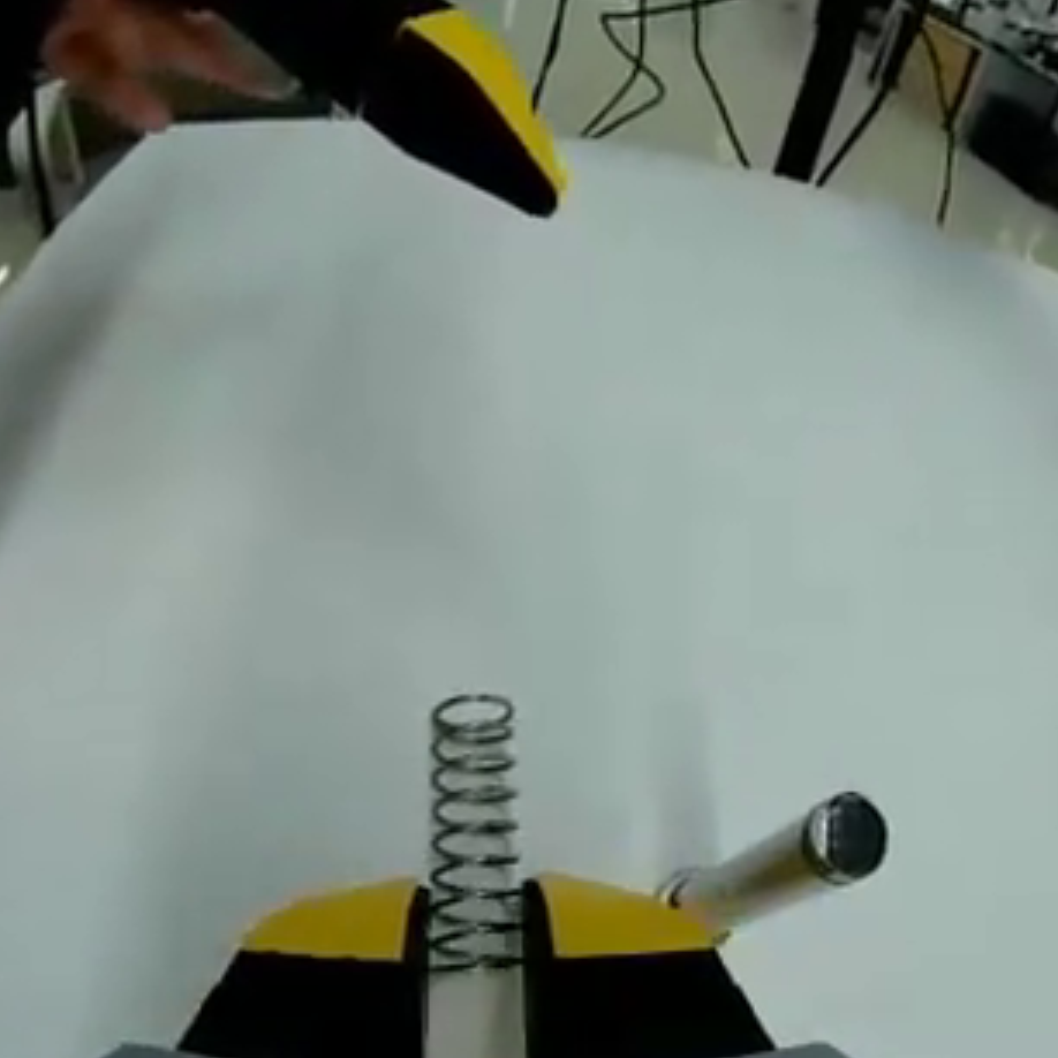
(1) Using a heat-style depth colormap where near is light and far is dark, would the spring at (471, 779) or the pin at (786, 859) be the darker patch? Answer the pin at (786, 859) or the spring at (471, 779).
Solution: The spring.
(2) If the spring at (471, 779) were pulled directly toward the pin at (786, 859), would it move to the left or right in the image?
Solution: Right.
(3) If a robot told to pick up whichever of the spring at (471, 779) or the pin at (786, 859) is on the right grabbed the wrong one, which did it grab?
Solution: The spring.
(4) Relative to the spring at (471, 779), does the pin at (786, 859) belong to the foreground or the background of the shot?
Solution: The foreground.
